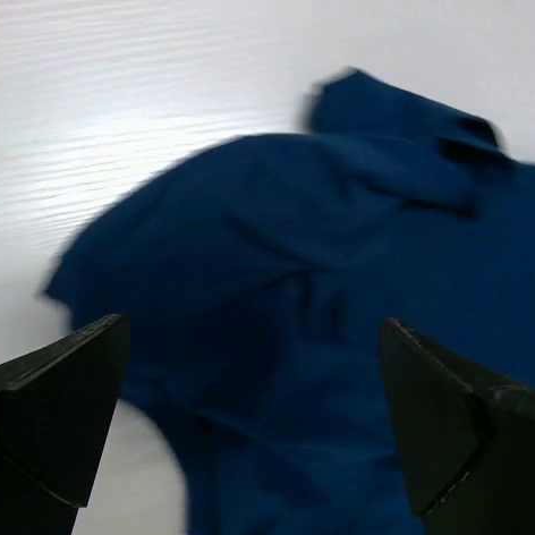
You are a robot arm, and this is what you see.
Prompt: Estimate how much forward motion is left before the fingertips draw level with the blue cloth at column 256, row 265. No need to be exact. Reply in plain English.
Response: The along-axis distance from the fingertips to the blue cloth works out to 9 centimeters.

